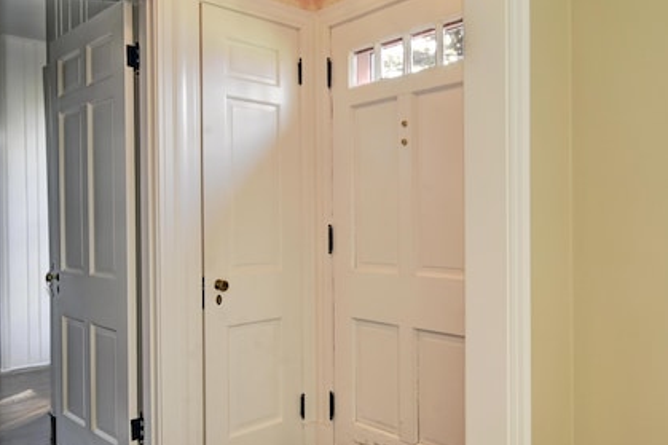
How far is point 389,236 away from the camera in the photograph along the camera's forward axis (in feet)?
8.06

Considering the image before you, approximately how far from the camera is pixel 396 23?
242 centimetres

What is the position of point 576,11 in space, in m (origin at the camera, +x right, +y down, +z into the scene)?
(0.79, -0.68, 1.78)

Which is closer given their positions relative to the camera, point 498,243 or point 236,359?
point 498,243

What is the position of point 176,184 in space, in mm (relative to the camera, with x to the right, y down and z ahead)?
(-639, -154, 2288)

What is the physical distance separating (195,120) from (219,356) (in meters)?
1.02

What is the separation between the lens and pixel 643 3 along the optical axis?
1627mm

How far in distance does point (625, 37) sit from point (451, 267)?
1.01 metres

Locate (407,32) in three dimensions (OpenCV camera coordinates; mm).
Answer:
(318, -815, 2389)

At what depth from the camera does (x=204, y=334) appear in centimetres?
238

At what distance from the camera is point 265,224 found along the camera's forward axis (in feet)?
8.55

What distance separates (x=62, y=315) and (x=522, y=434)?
2.35 meters

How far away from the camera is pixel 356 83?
261 centimetres

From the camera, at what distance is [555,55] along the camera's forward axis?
1.72 meters

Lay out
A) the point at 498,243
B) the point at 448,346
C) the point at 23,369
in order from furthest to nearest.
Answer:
the point at 23,369 → the point at 448,346 → the point at 498,243

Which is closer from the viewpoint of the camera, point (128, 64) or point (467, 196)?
point (467, 196)

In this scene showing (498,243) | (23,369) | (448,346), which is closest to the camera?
(498,243)

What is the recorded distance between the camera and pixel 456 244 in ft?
7.19

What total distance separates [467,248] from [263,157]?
4.17 feet

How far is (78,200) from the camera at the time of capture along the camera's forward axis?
8.92 feet

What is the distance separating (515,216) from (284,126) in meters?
1.43

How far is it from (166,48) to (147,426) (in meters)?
1.54

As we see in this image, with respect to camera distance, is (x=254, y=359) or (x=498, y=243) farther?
(x=254, y=359)
